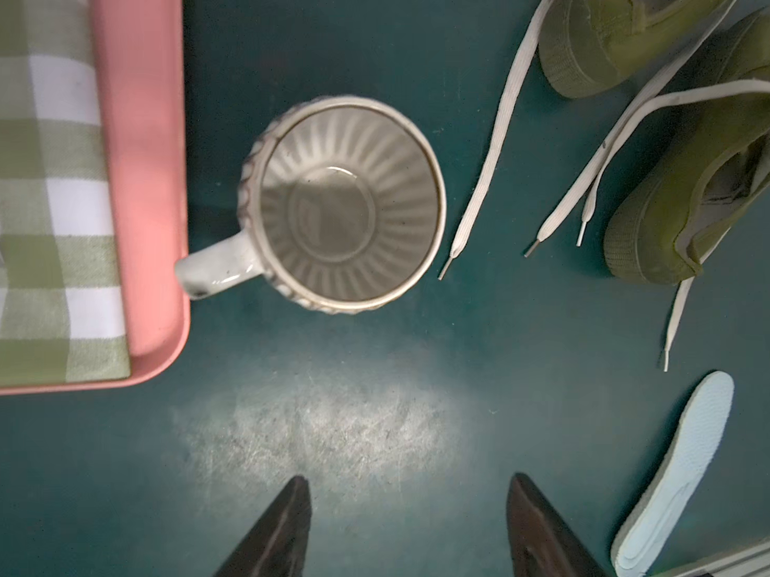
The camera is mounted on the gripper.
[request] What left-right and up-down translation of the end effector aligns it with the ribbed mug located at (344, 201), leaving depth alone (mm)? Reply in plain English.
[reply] For the TCP to aim directly at the ribbed mug located at (344, 201), the required in-plane correction is 38mm to the left and 44mm up.
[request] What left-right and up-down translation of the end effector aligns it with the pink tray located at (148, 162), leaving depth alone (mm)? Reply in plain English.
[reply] For the TCP to aim directly at the pink tray located at (148, 162), the required in-plane correction is 131mm to the left and 68mm up.
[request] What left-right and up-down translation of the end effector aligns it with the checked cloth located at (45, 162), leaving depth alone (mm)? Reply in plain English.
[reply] For the TCP to aim directly at the checked cloth located at (45, 162), the required in-plane correction is 162mm to the left and 70mm up.
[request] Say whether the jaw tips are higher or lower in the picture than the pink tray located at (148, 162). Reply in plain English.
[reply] The jaw tips are lower in the picture.
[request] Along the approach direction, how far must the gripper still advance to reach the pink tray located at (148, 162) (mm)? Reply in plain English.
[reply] For the fingertips to be even with the pink tray located at (148, 162), the arm must advance 127mm.
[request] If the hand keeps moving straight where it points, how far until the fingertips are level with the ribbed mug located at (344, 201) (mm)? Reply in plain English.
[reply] Looking down the gripper's axis, the fingertips are behind the ribbed mug located at (344, 201) by 155mm.
